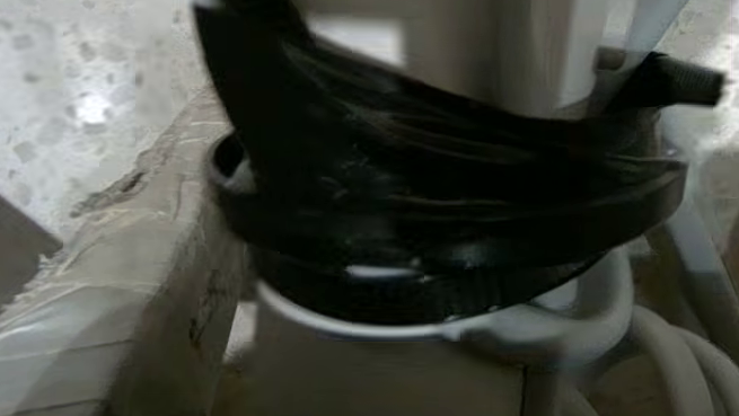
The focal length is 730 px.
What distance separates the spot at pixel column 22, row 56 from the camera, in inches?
5.1 in or so.
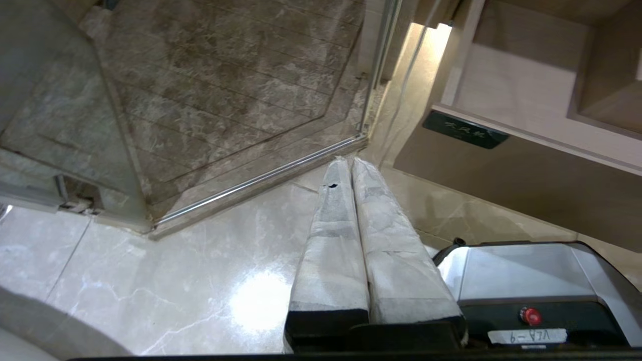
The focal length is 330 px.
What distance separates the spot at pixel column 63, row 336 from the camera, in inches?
30.3 in or so.
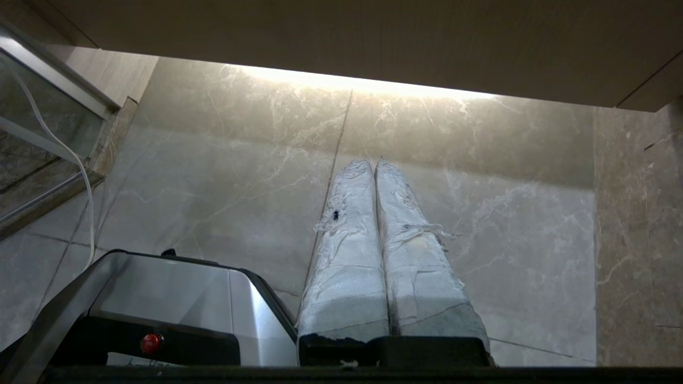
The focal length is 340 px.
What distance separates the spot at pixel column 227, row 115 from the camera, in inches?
34.9 in or so.
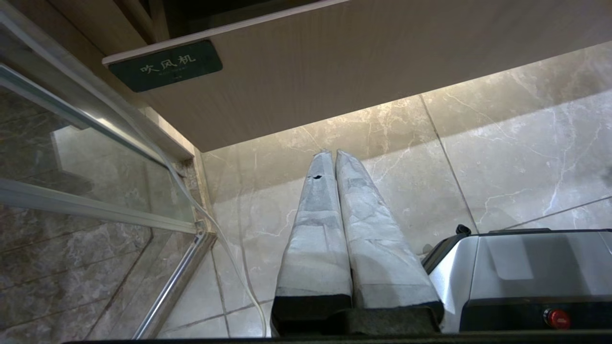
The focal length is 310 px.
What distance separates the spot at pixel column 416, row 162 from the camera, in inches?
28.9 in or so.
